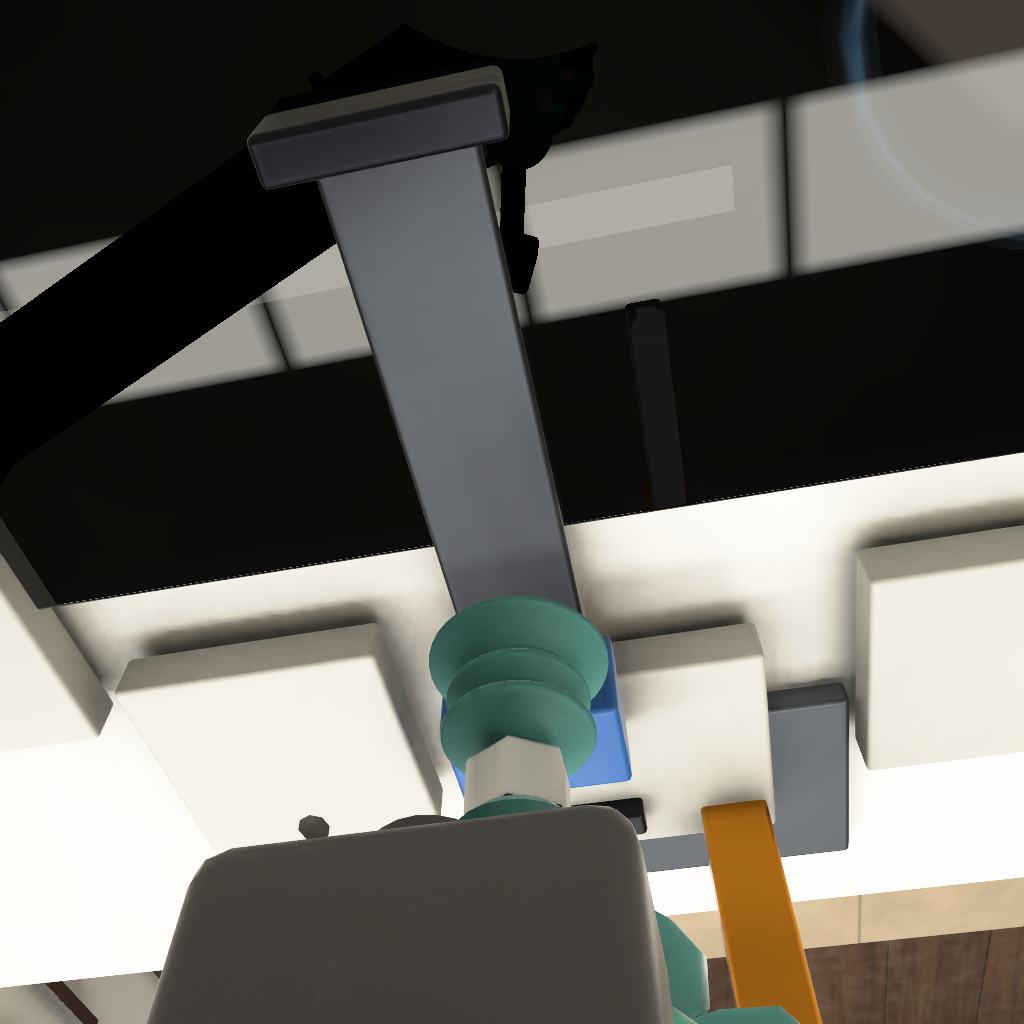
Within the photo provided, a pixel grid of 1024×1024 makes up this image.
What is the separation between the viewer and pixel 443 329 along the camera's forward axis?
0.25 m

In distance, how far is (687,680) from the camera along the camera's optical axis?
31.2 centimetres

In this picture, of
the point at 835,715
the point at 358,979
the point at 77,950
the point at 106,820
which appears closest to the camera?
the point at 358,979

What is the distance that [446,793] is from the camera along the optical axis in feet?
1.25

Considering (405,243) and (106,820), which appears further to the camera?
(106,820)

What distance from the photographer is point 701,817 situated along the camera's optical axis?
1.164ft

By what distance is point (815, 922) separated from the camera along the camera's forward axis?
6.771 feet

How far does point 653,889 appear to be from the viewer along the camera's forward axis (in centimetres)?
42.0

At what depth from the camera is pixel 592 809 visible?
64 mm

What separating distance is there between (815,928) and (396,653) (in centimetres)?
205.9

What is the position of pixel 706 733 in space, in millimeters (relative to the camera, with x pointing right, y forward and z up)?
(66, 327, -75)

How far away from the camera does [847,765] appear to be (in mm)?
356

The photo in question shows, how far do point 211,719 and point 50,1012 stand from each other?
192.8 centimetres

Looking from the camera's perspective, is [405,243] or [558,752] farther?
[405,243]

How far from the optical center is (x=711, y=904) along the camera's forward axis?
1.401 ft

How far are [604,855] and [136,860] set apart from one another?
0.41m

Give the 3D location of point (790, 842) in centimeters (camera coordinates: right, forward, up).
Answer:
(11.1, 38.3, -13.2)

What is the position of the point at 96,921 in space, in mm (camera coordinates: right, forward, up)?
(-189, 437, -186)

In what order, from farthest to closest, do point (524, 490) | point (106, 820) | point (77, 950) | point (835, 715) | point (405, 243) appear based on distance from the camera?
point (77, 950) → point (106, 820) → point (835, 715) → point (524, 490) → point (405, 243)

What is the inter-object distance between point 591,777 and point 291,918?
25.1 cm

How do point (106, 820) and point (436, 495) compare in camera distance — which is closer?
point (436, 495)

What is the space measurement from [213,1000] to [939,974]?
8.568 ft

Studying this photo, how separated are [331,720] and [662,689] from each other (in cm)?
11.1
